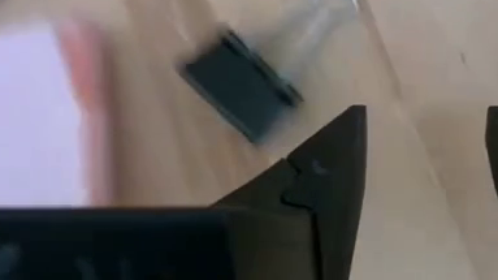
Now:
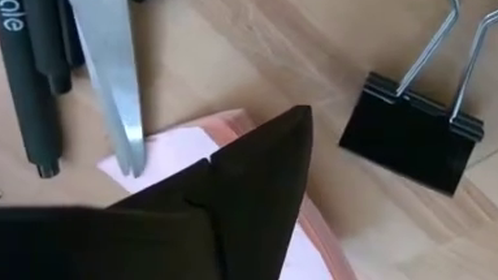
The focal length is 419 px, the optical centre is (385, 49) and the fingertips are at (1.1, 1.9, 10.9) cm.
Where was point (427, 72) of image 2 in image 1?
[273, 42]
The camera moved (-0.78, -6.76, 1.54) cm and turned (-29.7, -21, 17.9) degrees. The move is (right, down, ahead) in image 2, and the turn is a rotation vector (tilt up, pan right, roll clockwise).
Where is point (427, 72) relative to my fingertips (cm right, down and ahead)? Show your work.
Same point in image 1: (273, 42)
Lens distortion: small
With the camera's turn undone = (273, 42) rotated by (29.7, 21, -17.9) degrees = (392, -178)
Shift in y = -178 - 72 = -250 px
Pixels from centre = -178 - 49 = -227 px
Depth = (focal length * move down - pixels from centre * move ahead) / shift = (419 * (-6.76) - (-227) * 1.54) / (-250) = (-2832.44 - (-349.58)) / (-250) = -2482.86 / (-250) = 9.9 cm
Right of the camera = (x - centre x) * depth / focal length = (427 - 385) * 9.9 / 419 = 1.0 cm
Down from the camera = (y - centre y) * depth / focal length = (72 - 49) * 9.9 / 419 = 0.5 cm
From the fingertips = (right, down, depth) - fingertips = (1.0, 0.5, 9.9) - (1.1, 1.9, 10.9) = (-0.1, -1.4, -1.0) cm
Is that point where the fingertips would close? maybe
